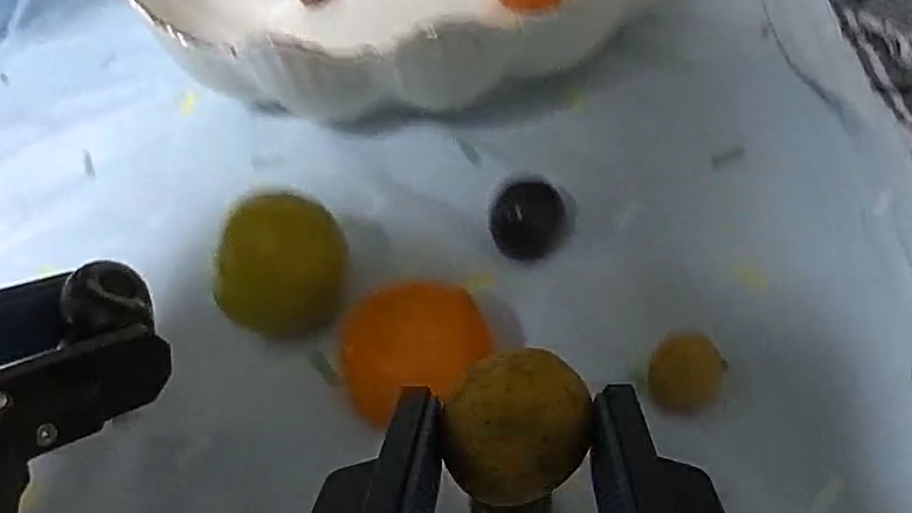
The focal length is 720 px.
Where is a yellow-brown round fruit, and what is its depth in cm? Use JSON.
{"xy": [520, 407], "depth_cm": 11.3}
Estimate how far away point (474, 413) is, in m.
0.113
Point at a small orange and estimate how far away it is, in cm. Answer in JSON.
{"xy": [403, 333], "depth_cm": 19.5}
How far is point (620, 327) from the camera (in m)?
0.224
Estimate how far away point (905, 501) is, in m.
0.168
